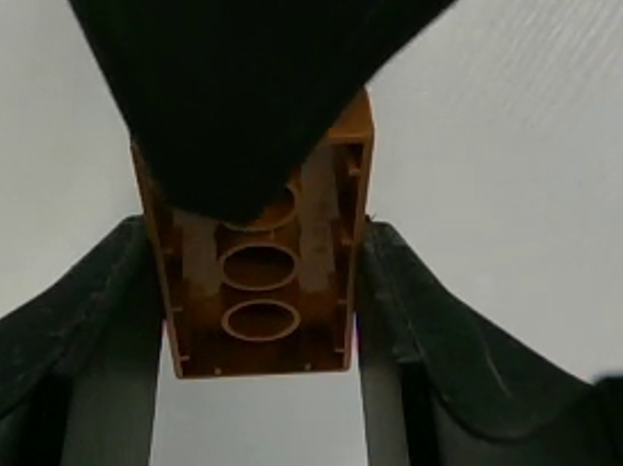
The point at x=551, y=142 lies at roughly 0.304 m from the camera.
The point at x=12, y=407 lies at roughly 0.075 m from the camera.
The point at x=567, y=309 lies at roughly 0.318 m from the camera.
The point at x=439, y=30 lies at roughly 0.297 m from the camera.
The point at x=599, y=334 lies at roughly 0.320 m from the camera.
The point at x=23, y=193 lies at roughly 0.314 m from the camera.
